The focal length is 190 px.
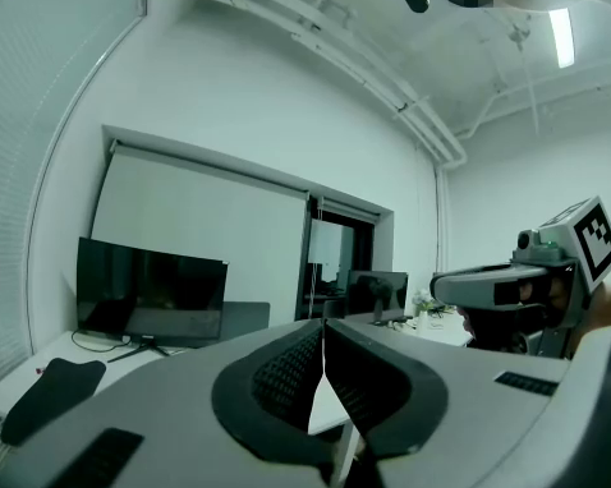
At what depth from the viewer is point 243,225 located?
1.24 m

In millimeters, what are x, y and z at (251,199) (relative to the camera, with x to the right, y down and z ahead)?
(-370, -295, 1268)

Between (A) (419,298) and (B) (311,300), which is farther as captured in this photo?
(B) (311,300)

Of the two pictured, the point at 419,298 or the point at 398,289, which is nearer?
the point at 419,298

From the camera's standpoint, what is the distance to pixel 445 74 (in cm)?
155.7

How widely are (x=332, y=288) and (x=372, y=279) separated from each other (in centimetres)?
64.5

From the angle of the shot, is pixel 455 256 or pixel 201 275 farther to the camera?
pixel 455 256

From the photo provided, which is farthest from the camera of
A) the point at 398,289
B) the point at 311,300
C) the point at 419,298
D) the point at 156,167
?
the point at 311,300

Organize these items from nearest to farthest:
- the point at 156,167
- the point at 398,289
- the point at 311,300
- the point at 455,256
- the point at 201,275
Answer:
the point at 201,275 < the point at 156,167 < the point at 398,289 < the point at 311,300 < the point at 455,256

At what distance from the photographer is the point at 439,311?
6.682ft

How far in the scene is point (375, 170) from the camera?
1.70 m

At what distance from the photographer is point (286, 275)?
4.568 ft

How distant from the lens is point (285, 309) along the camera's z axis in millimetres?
1383

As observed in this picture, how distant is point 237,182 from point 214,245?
44.4cm

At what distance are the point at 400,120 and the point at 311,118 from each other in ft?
4.54

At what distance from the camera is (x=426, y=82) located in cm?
174.9

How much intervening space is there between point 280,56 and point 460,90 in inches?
97.49

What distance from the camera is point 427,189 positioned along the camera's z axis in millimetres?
2272

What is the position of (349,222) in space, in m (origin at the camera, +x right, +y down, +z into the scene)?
(0.459, -0.218, 1.964)

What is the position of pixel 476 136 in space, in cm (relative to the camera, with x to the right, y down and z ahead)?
(264.0, -165.5, 207.0)

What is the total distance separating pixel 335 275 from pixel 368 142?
1.38 metres

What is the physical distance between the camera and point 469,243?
219.7 centimetres

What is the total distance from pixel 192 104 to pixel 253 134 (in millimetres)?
433
